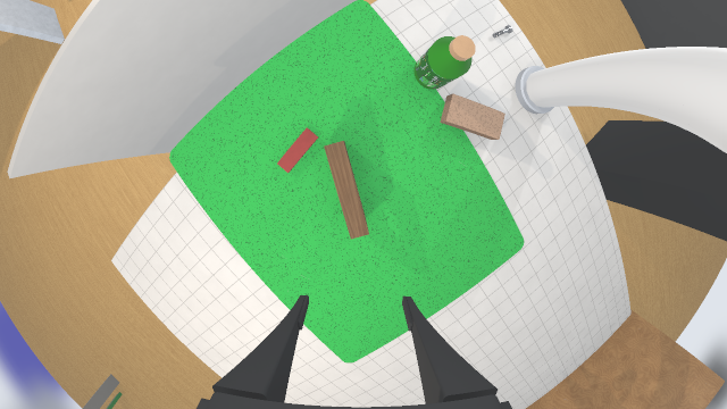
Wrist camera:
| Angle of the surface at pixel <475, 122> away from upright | 90 deg |
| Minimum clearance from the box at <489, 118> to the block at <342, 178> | 160 millimetres |
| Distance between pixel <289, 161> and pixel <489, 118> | 330 millimetres |
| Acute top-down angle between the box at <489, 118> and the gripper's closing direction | 13 deg |
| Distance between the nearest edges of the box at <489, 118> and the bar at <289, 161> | 200 millimetres |
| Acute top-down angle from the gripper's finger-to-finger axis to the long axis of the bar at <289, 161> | 49 deg |
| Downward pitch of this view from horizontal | 77 deg |
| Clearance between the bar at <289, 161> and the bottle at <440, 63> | 185 millimetres |
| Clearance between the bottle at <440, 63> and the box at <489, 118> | 18 millimetres |
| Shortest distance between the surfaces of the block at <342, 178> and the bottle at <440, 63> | 156 millimetres |
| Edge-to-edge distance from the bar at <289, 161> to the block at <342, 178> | 20 millimetres |
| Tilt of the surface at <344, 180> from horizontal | 0 deg |
